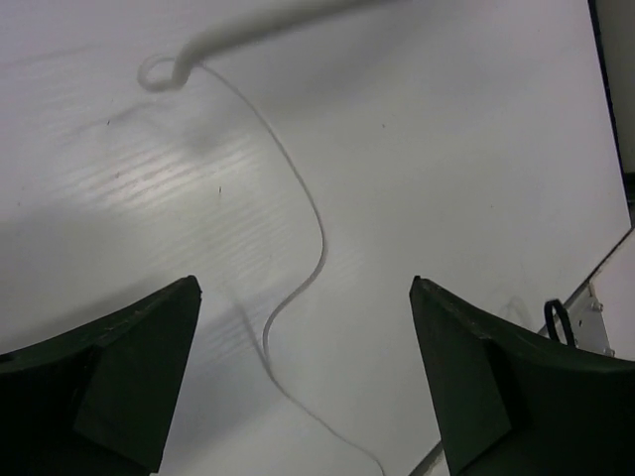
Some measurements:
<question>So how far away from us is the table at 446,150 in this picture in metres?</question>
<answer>It's about 0.296 metres away.</answer>
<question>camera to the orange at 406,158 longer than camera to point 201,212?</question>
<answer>The camera can't see the orange from here.</answer>
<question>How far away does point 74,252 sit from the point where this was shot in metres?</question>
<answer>Maybe 0.175 metres.</answer>
